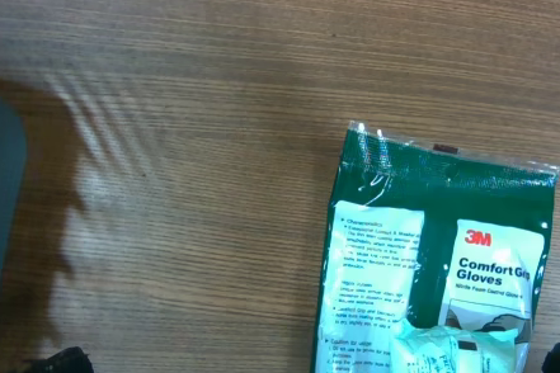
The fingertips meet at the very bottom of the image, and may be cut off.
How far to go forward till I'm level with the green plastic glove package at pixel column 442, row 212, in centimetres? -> 14.3
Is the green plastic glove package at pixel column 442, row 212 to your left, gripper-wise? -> No
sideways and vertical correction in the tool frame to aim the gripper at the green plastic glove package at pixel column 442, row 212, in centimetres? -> right 6.5, down 2.5
